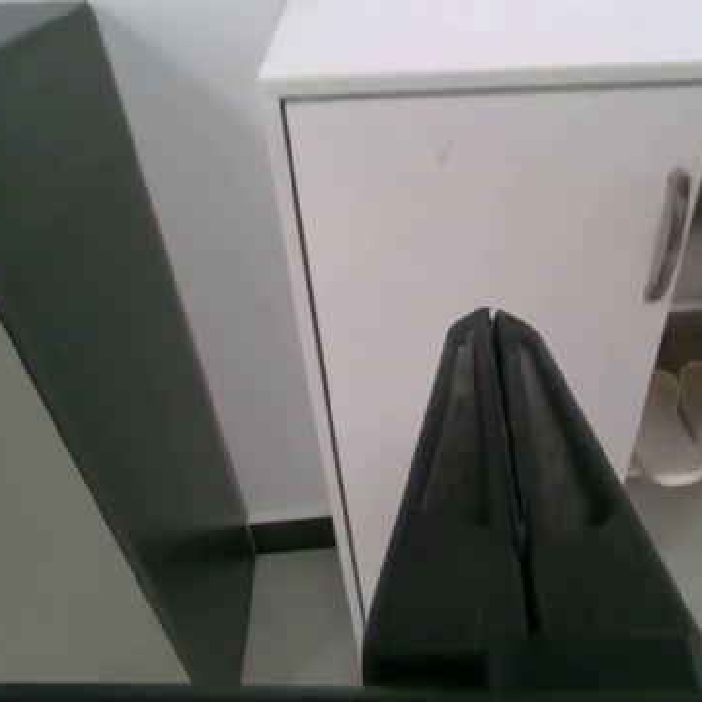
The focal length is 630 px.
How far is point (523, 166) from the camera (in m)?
0.368
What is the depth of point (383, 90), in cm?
33.2
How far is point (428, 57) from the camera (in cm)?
35.5
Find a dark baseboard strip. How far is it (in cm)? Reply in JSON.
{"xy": [297, 535], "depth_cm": 95.7}
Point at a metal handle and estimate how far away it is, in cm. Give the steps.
Location: (665, 262)
Edges: (656, 301), (684, 168)
Apparent size = √((684 - 656)² + (301 - 168)²) = 136 px
True size ≈ 9.0 cm
Depth = focal length × true size / apparent size = 630 × 9.0 / 136 = 41.7 cm
